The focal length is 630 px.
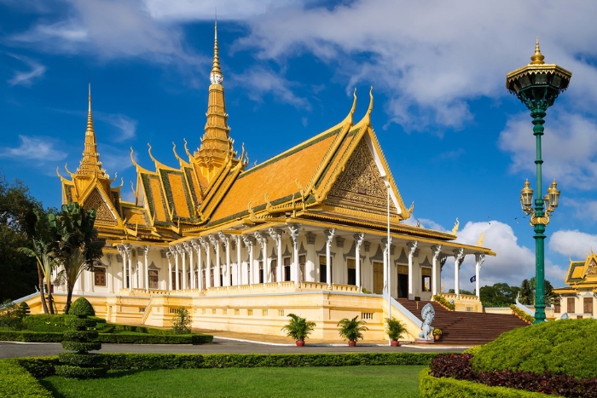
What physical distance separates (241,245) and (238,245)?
9.46 ft

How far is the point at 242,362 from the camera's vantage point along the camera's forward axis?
14602 mm

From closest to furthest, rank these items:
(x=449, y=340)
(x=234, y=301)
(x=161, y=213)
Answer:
1. (x=449, y=340)
2. (x=234, y=301)
3. (x=161, y=213)

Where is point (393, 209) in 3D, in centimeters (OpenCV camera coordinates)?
(540, 58, 3591)

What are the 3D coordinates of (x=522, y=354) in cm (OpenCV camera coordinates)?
(286, 199, 807)

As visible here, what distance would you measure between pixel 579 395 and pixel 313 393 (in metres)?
4.73

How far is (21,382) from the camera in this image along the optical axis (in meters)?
9.56

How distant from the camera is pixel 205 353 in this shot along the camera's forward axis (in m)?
16.3

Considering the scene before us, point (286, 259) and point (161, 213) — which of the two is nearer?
point (286, 259)

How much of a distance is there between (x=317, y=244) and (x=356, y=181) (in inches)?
190

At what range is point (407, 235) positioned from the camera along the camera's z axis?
31.9 metres

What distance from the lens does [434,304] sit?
29.8 meters

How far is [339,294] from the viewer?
25500 mm

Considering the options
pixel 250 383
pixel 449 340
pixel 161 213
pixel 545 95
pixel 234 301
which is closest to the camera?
pixel 250 383

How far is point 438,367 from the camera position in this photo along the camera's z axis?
8.88 meters

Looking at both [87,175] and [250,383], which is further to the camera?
[87,175]

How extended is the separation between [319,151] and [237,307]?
10280mm

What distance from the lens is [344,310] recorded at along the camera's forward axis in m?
25.6

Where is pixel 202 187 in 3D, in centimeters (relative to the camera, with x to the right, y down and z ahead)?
(-692, -80, 4562)

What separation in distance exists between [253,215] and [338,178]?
5.06 m

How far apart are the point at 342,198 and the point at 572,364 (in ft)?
84.7

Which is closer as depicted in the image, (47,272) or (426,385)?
(426,385)

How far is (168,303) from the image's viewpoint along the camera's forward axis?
34.0m
